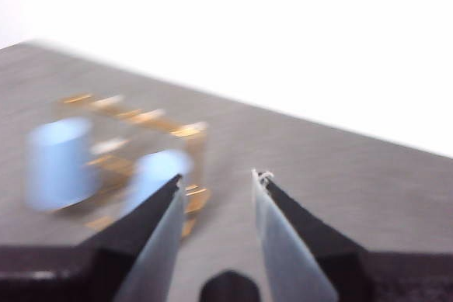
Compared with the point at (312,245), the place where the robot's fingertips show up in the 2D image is higher.
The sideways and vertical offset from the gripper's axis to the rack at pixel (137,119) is 12.7 centimeters left and 12.0 centimeters down.
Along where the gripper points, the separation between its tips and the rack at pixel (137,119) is 36.0 centimeters.
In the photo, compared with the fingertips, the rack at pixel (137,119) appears higher.
